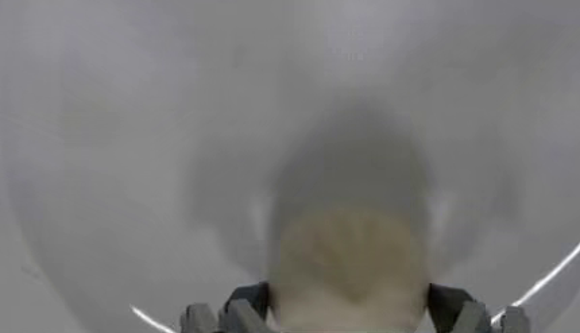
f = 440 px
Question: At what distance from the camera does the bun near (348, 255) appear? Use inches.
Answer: Estimated at 8.9 in.

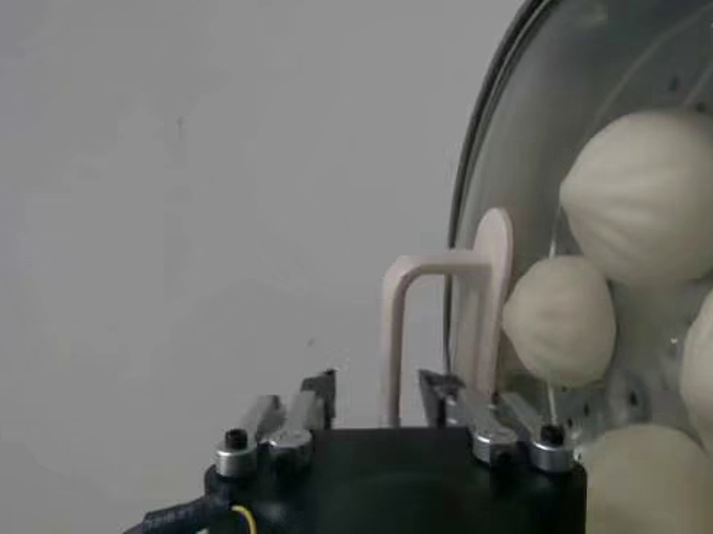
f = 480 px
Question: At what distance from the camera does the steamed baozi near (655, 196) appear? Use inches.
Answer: Estimated at 7.2 in.

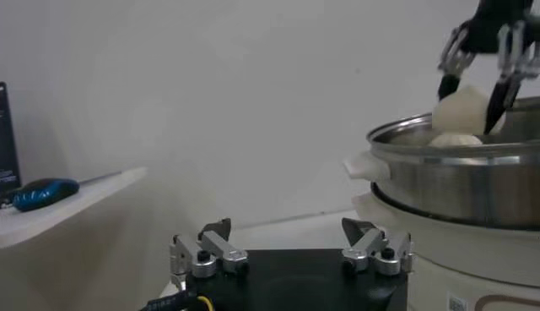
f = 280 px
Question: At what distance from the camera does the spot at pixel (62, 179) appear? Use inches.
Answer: Estimated at 17.5 in.

